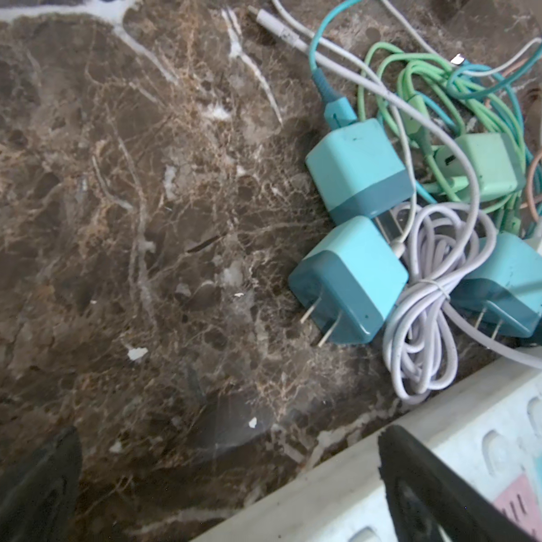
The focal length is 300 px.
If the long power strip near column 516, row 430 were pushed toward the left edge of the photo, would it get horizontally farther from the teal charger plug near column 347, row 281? no
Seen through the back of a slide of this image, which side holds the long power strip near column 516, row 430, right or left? left
